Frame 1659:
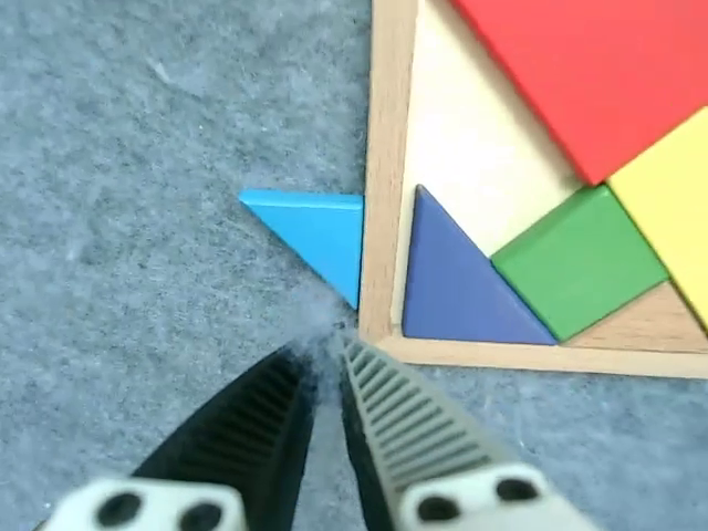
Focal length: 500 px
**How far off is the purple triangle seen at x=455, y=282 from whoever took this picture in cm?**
about 14.5 centimeters

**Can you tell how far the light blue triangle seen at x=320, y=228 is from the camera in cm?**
about 14.0 centimeters

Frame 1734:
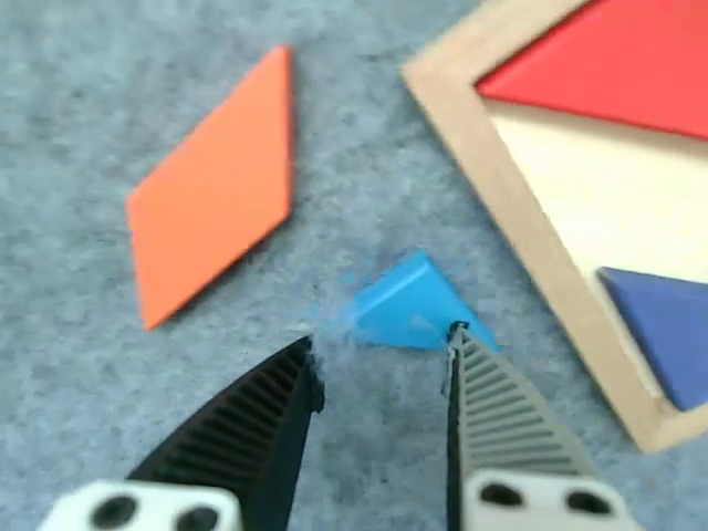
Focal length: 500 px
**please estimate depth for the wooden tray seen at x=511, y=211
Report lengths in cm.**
about 10.6 centimeters

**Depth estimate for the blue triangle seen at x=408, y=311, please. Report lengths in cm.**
about 12.0 centimeters

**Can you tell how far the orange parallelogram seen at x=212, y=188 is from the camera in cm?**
about 10.4 centimeters

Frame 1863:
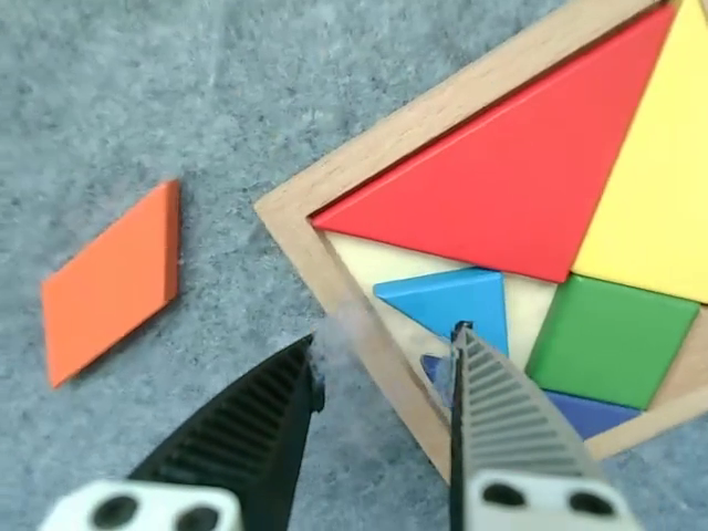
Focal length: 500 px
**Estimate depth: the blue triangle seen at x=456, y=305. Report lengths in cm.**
about 13.4 centimeters

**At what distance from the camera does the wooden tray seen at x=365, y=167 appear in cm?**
about 12.2 centimeters

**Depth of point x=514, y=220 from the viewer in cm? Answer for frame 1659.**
about 14.4 centimeters

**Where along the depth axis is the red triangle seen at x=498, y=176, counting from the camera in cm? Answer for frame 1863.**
about 12.1 centimeters

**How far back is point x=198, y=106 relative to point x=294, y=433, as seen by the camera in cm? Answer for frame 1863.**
about 2.1 centimeters

